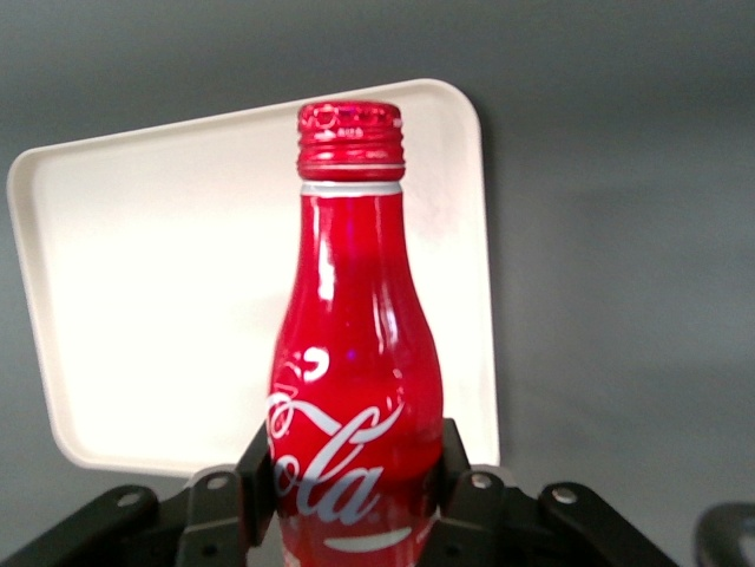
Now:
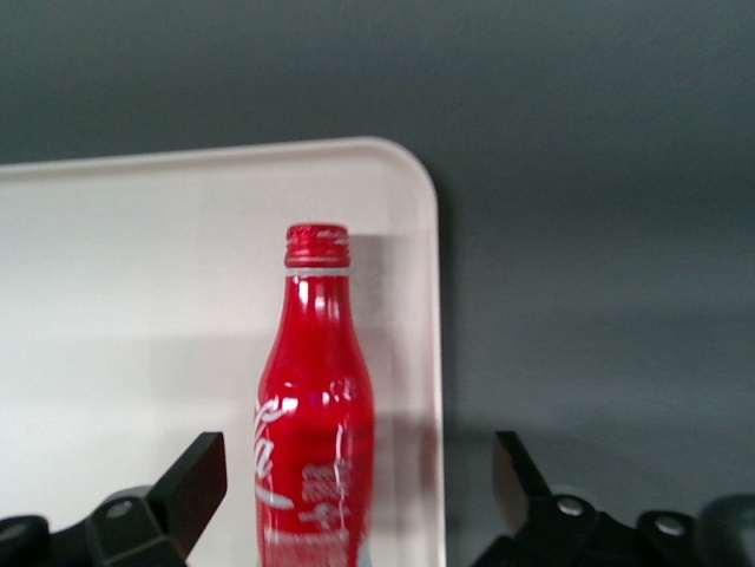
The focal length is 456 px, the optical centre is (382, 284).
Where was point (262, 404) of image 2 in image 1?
moved
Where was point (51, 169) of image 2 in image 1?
[170, 125]
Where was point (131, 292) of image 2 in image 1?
[240, 220]
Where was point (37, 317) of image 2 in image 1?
[172, 244]
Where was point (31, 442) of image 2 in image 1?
[179, 339]
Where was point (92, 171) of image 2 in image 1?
[201, 124]
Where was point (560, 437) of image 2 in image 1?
[596, 319]
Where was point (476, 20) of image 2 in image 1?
out of view
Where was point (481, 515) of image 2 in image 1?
[529, 383]
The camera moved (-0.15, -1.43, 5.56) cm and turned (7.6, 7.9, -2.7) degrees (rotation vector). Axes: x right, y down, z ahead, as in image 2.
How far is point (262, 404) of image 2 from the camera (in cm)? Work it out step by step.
Same point in image 1: it moved, so can't triangulate
Estimated depth ≈ 19.7 cm
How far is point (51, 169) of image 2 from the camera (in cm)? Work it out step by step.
Same point in image 1: (170, 125)
Lens distortion: small
With the camera's turn undone = (170, 125) rotated by (-7.6, -7.9, 2.7) degrees = (105, 170)
Parallax in x = 105 − 51 = 54 px
Pixels from centre = 105 − 382 = -277 px
Depth = (focal length × move right − pixels from centre × move ahead) ÷ parallax = (456 × (-0.15) − (-277) × 5.56) ÷ 54 = (-68.4 − (-1540.12)) ÷ 54 = 1471.72 ÷ 54 = 27.3 cm
